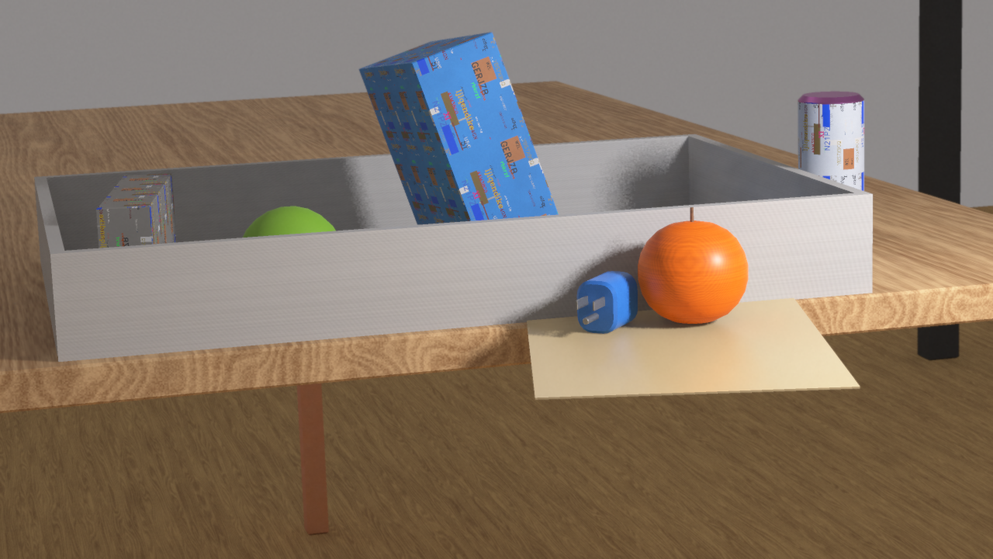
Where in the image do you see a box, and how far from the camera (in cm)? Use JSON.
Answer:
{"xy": [458, 133], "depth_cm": 152.7}

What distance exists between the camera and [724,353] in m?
1.381

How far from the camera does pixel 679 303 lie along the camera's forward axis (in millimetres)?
1444

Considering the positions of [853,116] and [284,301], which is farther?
[853,116]

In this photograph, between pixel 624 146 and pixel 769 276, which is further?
pixel 624 146

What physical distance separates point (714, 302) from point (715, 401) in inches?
118.07

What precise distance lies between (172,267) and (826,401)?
3.094 meters

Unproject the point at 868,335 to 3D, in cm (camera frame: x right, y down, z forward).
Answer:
(88.9, 13.3, 498.2)

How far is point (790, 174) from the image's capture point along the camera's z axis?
1682 millimetres

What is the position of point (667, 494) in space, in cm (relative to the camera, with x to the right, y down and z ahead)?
(30.9, 38.9, 376.7)

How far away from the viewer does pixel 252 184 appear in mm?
1832

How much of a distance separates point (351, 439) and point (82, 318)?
9.195ft

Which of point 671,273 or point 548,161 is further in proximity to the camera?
point 548,161

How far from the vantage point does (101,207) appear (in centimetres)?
151.8

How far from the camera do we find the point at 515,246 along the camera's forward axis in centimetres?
149.2

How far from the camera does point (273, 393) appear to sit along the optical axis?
4612mm

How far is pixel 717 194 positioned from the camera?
1.857m

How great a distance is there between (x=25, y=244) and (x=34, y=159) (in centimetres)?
61.7
